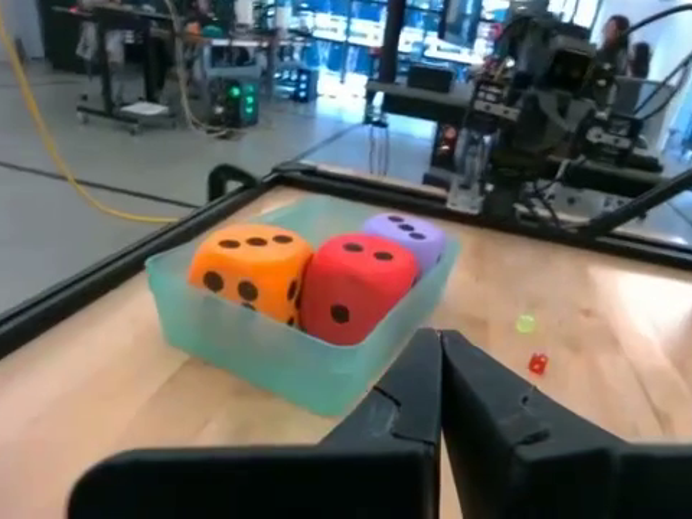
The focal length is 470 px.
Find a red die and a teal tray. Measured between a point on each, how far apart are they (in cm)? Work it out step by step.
Red die: pixel (364, 268), depth ≈ 35.7 cm
Teal tray: pixel (322, 374), depth ≈ 31.2 cm
Gap across the image ≈ 7.4 cm
Depth gap = 35.7 - 31.2 = 4.5 cm
Total distance = √(gap across the image² + depth gap²) = √(7.4² + 4.5²) = 8.7 cm
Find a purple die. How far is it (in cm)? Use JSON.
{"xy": [411, 231], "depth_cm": 44.5}
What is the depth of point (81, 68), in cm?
548.1
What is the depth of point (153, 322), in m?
0.394
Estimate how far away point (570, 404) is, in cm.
38.3
